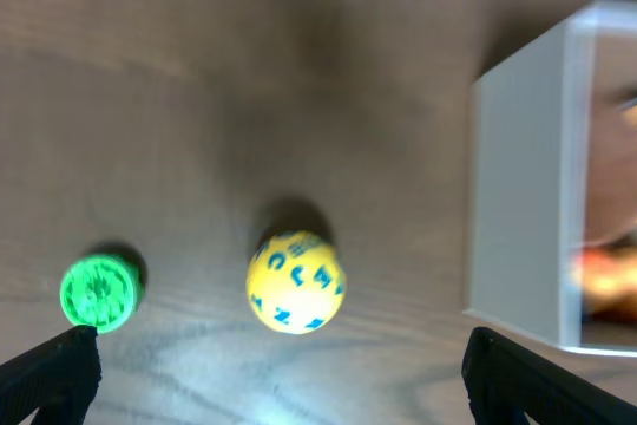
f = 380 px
The lateral correction needed for the green ribbed round toy is to the left.
Along the gripper's pointing direction, the green ribbed round toy lies ahead of the fingertips by 5.5 inches.
Compared with the jaws, the yellow ball is off to the right.
To be level with the yellow ball, the gripper must still advance 4.7 inches.
